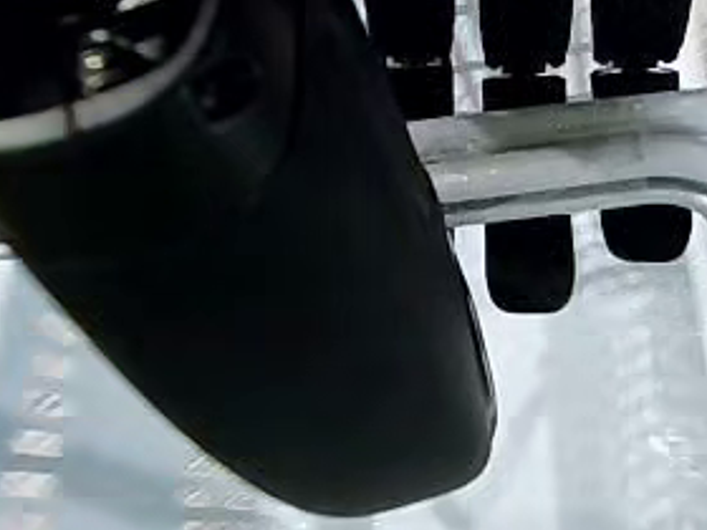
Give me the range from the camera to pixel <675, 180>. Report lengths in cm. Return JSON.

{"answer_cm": 9.5}

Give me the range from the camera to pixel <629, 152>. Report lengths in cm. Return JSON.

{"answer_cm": 9.5}

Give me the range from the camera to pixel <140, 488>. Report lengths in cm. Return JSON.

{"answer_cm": 30.8}

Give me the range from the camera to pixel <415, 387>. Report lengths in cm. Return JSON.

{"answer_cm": 7.7}

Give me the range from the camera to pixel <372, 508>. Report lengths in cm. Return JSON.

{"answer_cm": 8.8}

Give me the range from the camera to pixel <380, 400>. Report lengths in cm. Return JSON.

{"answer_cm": 7.5}

